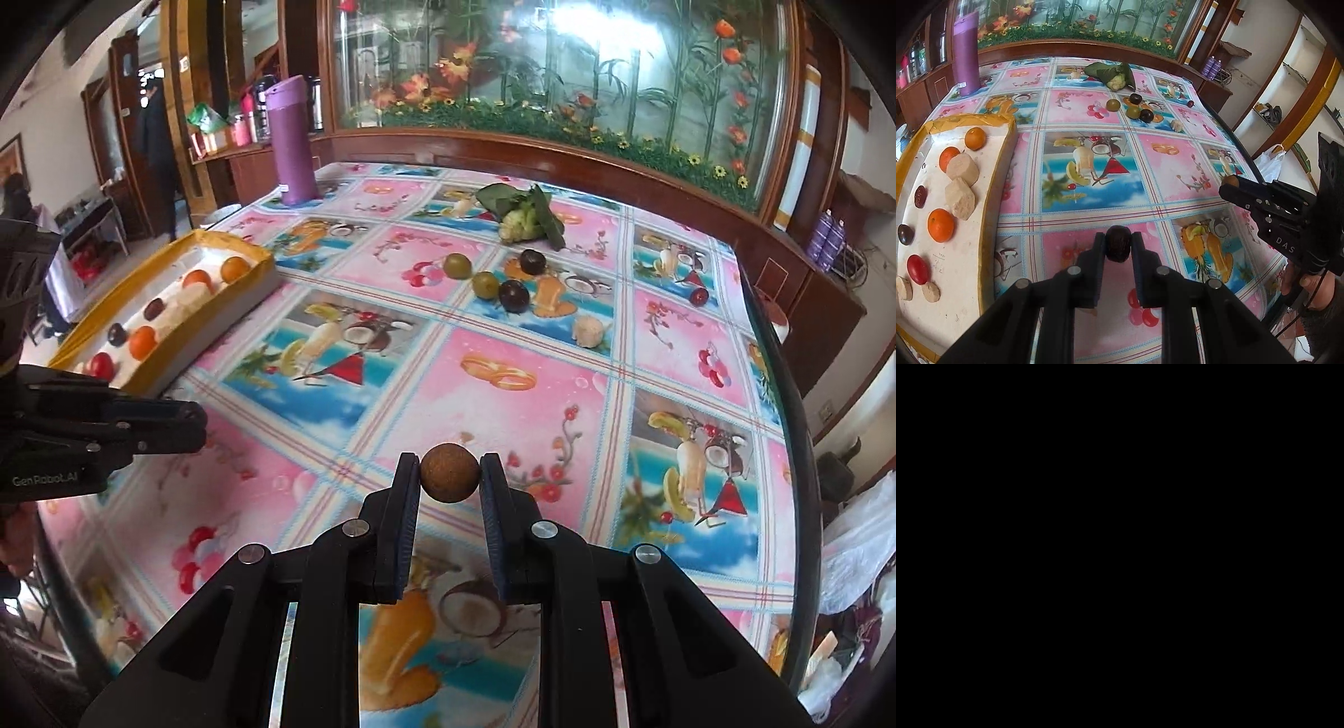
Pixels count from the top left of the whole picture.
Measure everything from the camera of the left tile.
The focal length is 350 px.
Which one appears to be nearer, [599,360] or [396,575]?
[396,575]

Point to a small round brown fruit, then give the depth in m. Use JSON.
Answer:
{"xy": [450, 473], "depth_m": 0.109}

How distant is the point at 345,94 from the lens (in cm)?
108.7

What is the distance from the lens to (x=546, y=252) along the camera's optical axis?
35.7cm

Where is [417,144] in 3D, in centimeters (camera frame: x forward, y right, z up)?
(112.6, -11.0, 89.0)

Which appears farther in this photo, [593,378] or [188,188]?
[188,188]

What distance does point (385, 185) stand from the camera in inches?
19.41

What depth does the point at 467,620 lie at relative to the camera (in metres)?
0.133

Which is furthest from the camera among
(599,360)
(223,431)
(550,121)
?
(550,121)

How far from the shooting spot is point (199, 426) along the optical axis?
0.465ft

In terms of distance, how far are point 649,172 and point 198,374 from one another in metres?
1.282

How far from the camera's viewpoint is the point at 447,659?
0.391 feet

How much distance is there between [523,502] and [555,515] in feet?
0.304

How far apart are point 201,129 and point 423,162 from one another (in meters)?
1.385

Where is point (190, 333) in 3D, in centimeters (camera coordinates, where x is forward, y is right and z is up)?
(22.6, -21.0, 3.3)

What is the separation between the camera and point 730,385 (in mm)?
229

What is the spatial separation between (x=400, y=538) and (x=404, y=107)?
147.3cm

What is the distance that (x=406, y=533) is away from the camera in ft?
0.279
